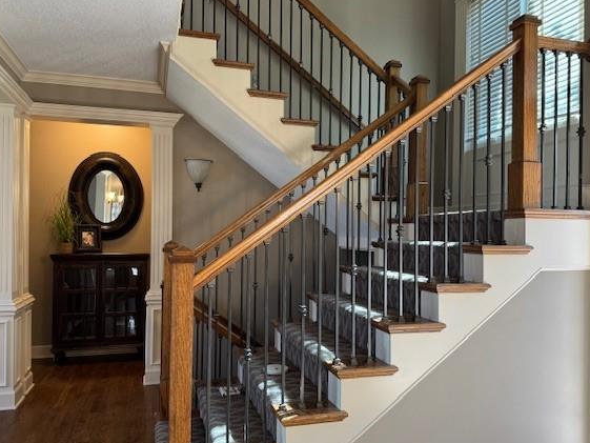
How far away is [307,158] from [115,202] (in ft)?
9.26

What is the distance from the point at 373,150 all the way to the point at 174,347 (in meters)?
1.32

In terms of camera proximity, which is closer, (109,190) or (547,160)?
(547,160)

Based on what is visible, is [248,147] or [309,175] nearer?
[309,175]

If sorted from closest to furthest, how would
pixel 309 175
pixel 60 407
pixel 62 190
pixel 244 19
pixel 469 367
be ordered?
pixel 469 367
pixel 309 175
pixel 60 407
pixel 244 19
pixel 62 190

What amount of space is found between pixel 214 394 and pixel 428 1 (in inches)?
174

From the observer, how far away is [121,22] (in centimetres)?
296

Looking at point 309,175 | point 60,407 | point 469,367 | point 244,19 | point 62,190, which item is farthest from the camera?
point 62,190

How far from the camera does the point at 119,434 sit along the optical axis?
10.5 feet

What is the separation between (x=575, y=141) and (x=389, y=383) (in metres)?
2.08

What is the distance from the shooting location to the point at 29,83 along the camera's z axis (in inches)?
158

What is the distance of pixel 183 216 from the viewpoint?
4.39m

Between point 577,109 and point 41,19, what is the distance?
3.44m

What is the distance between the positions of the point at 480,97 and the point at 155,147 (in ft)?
9.66

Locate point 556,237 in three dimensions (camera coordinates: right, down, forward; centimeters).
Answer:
(138, 8, 250)

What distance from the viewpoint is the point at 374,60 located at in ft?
16.3

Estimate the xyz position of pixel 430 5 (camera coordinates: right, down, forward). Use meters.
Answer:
(1.43, -2.27, 5.06)

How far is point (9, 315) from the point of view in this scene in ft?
11.9

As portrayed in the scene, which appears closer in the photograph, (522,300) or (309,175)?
(522,300)

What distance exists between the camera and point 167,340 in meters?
2.78

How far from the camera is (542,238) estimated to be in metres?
2.48

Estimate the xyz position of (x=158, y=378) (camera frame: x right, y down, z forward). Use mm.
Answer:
(-1218, 1396, 4204)

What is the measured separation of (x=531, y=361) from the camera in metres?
2.48
